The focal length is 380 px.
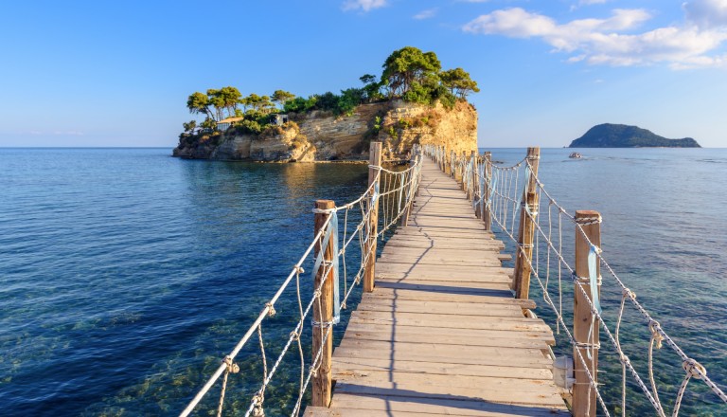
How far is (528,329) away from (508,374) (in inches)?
43.1

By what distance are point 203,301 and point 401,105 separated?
50178 millimetres

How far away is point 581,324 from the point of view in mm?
3295

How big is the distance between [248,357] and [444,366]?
522 centimetres

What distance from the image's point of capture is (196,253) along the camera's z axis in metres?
14.9

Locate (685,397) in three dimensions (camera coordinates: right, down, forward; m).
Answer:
(5.81, 3.40, 6.85)

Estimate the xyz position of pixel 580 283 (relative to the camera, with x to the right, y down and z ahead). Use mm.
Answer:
(1883, 652, 3295)

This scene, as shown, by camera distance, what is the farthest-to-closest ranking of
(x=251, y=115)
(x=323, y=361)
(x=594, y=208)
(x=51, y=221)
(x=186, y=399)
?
(x=251, y=115), (x=594, y=208), (x=51, y=221), (x=186, y=399), (x=323, y=361)

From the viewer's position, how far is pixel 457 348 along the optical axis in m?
4.41

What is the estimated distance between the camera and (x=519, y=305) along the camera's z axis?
216 inches

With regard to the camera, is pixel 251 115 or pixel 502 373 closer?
pixel 502 373

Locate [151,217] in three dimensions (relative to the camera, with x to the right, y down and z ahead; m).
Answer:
(-12.05, 0.51, 21.66)

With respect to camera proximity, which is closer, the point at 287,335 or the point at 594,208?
the point at 287,335

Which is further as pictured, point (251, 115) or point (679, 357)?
point (251, 115)

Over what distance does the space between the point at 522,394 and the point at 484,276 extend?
3200 mm

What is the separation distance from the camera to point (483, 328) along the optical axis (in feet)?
16.0

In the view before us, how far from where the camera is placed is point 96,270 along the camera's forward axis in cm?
1273

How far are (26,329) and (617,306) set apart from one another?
48.6 feet

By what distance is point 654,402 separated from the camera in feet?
7.91

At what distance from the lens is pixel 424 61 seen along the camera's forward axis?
2228 inches

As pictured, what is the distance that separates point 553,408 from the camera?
3.43 m

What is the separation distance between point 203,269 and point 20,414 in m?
6.85

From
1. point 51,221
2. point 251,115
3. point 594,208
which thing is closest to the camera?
point 51,221
